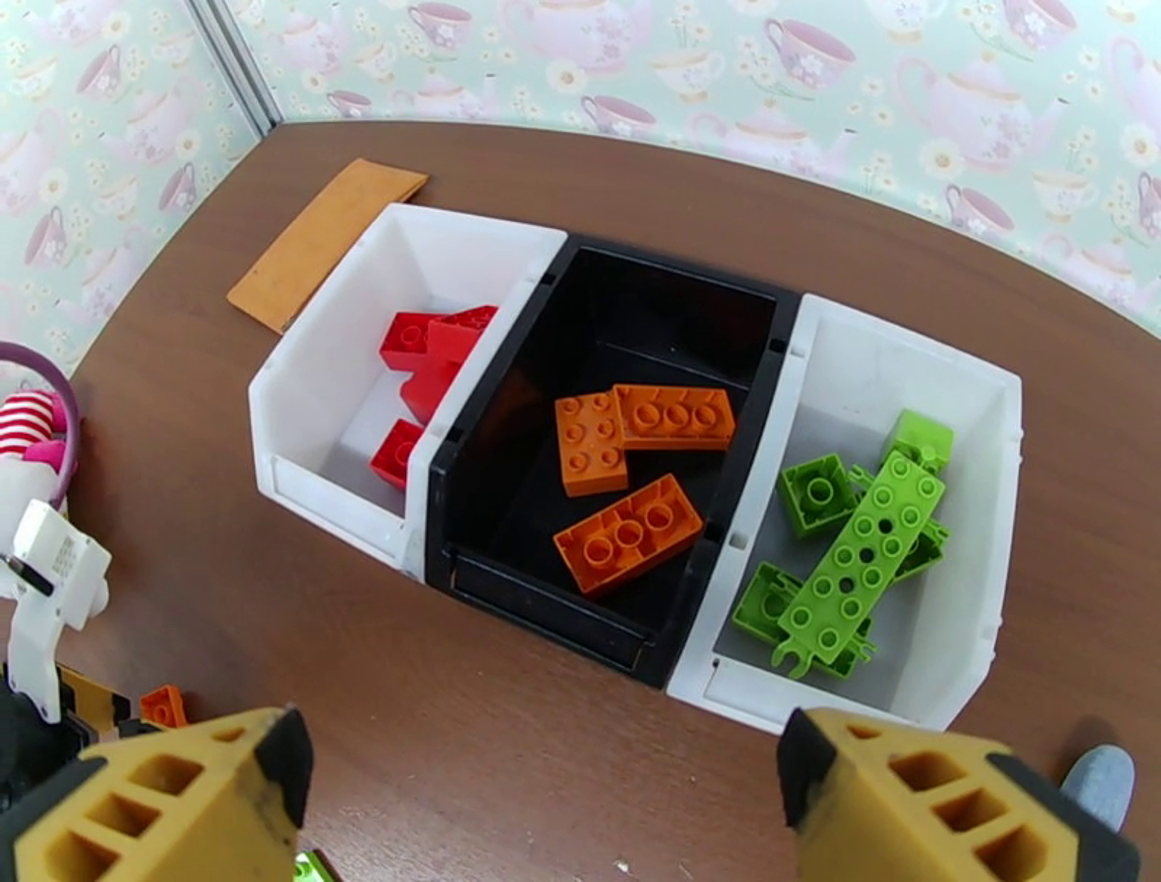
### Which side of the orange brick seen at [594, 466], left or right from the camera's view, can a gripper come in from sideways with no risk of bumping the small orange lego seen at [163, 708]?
right

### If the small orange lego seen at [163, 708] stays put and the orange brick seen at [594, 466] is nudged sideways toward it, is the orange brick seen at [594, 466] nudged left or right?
left

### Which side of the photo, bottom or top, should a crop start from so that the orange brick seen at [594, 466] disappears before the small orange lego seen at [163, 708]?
top

